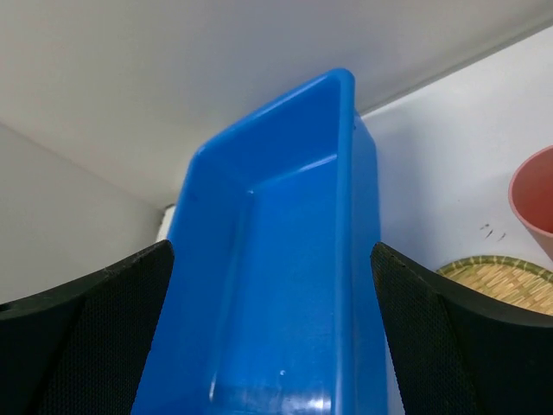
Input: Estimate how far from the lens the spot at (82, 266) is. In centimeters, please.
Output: 84.7
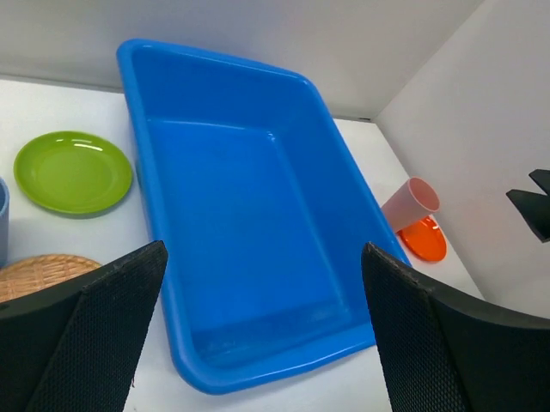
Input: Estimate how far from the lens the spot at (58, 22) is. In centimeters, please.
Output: 51.5
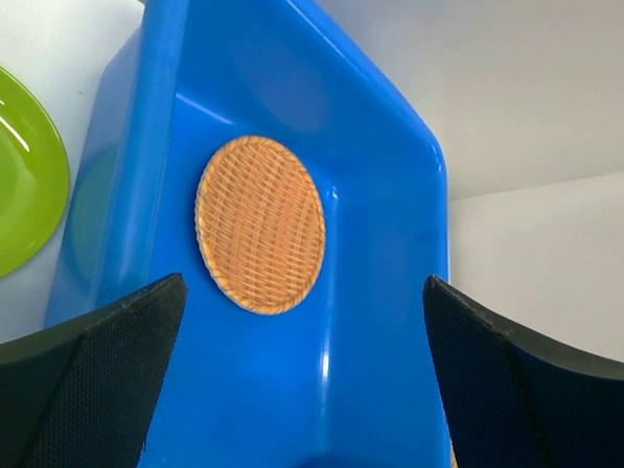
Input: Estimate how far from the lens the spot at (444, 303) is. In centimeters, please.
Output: 12.0
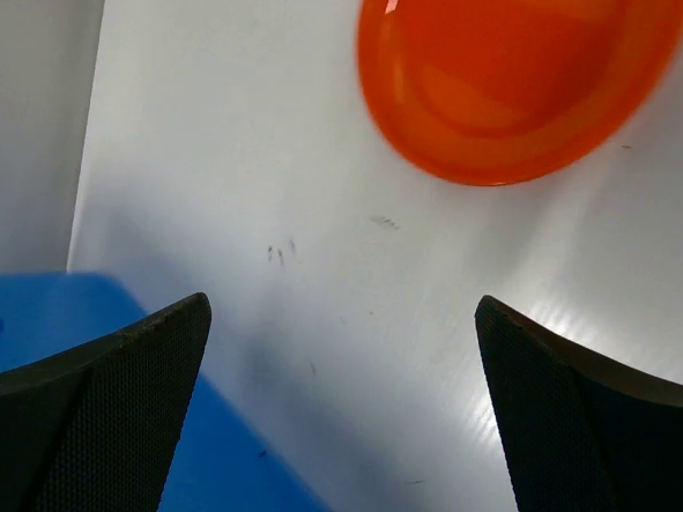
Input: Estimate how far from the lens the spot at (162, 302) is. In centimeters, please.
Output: 42.0
